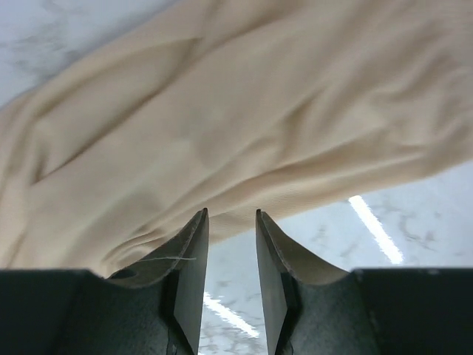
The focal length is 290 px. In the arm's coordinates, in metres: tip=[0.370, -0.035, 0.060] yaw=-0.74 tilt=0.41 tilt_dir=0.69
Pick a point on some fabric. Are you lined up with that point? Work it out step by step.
Fabric: pixel (232, 107)
Where the gripper would land: (227, 177)
Offset right in the picture ≈ 0.004 m
Offset up in the picture ≈ 0.047 m
Picture right, in the arm's axes = (cos(yaw), sin(yaw)) = (cos(-0.74), sin(-0.74)) = (0.738, -0.674)
Picture up, in the arm's axes = (-sin(yaw), cos(yaw)) = (0.674, 0.738)
Move = offset right × picture right + offset up × picture up = 0.004 × (0.738, -0.674) + 0.047 × (0.674, 0.738) = (0.035, 0.032) m
Goal = tip + move = (0.370, -0.035) + (0.035, 0.032) = (0.405, -0.003) m
Length of the move = √(0.035² + 0.032²) = 0.047 m
Lined up (within 0.02 m)? 0.047 ≥ 0.02, so no
